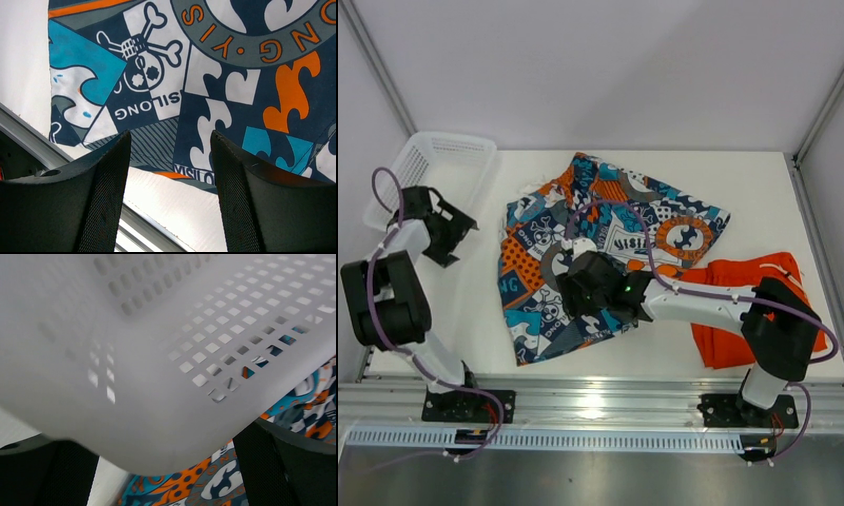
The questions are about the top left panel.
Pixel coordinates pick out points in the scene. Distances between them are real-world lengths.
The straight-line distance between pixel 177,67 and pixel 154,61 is 2.6 centimeters.
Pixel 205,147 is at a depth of 22.4 centimeters.
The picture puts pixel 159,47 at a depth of 21.5 centimeters.
